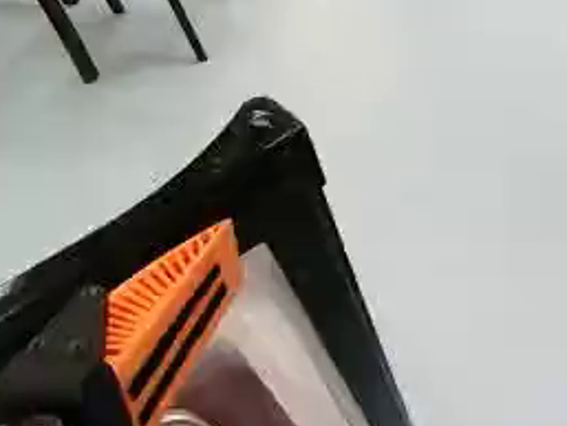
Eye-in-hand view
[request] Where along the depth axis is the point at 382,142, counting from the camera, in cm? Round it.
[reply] The distance between the lens and the point at 382,142 is 132 cm.
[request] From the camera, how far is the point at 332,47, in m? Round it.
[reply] The depth of the point at 332,47 is 1.64 m.
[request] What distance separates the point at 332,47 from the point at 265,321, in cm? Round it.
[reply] The distance of the point at 332,47 from the point at 265,321 is about 154 cm.
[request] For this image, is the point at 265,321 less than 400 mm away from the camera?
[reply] Yes
